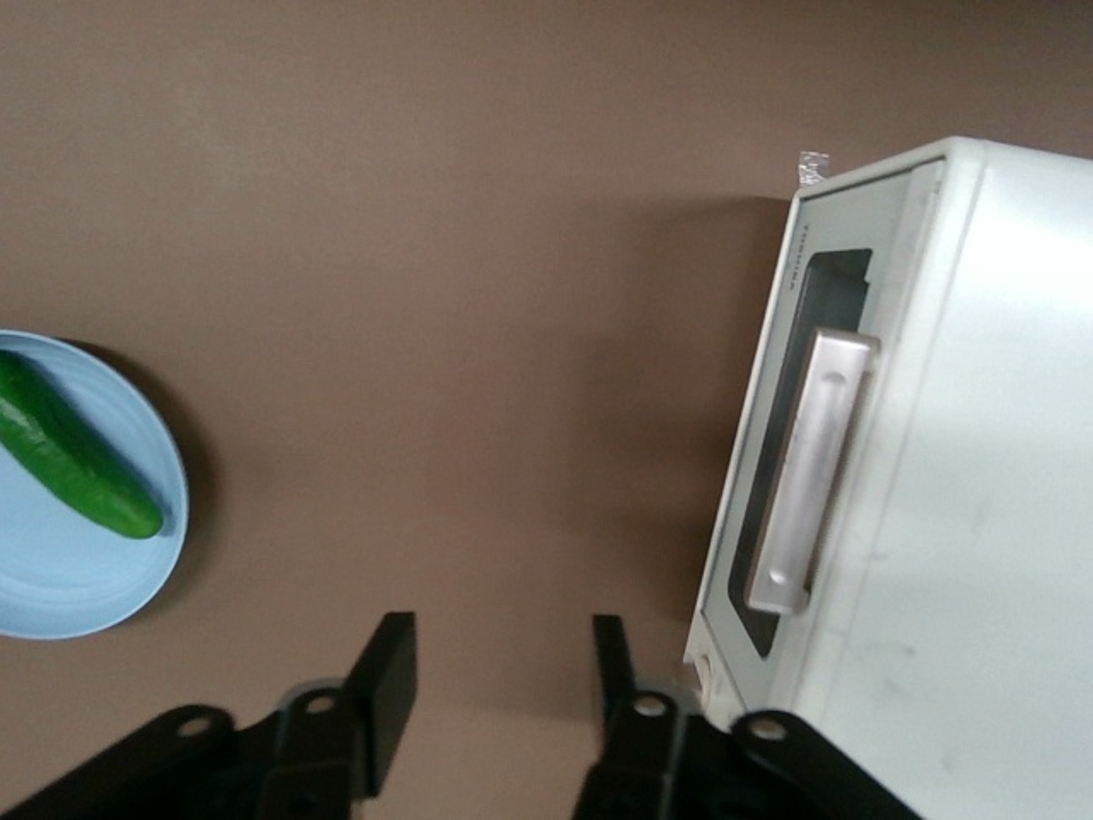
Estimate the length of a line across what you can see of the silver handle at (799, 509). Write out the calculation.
Physical span ≈ 13.3 cm
Edge pixels: (771, 611), (848, 333)
Apparent span = √((848 - 771)² + (611 - 333)²) = 288 px
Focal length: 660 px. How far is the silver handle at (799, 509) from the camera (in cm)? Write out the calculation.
Depth = focal length × physical span / apparent span = 660 × 13.3 / 288 = 30.5 cm
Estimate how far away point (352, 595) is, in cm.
51.2
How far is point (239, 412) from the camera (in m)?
0.482
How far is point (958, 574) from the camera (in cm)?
28.9
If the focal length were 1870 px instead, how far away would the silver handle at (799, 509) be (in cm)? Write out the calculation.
Depth = focal length × physical span / apparent span = 1870 × 13.3 / 288 = 86.4 cm
